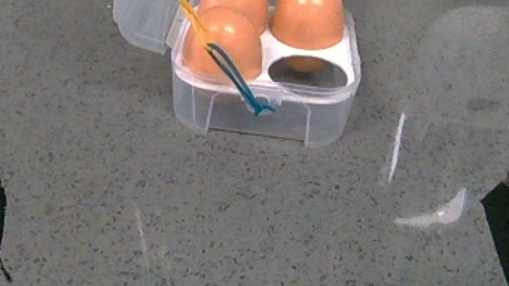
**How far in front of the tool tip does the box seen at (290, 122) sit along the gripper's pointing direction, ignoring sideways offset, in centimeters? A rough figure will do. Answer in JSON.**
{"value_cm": 17}

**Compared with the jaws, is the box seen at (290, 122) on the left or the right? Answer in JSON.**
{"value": "right"}

